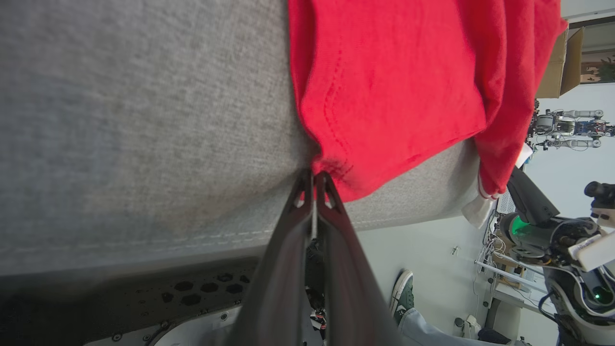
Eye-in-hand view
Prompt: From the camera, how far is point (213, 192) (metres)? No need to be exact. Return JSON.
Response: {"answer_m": 0.07}

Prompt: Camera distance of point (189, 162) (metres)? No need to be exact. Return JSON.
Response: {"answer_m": 0.07}

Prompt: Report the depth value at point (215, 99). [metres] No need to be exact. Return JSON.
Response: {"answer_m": 0.06}

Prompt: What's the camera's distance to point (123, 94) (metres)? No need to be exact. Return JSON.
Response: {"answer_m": 0.05}

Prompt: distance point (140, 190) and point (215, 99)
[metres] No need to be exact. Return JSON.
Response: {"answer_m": 0.03}

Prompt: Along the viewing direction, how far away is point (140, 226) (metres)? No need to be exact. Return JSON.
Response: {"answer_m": 0.06}

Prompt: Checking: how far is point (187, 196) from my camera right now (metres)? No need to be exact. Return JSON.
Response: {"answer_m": 0.07}

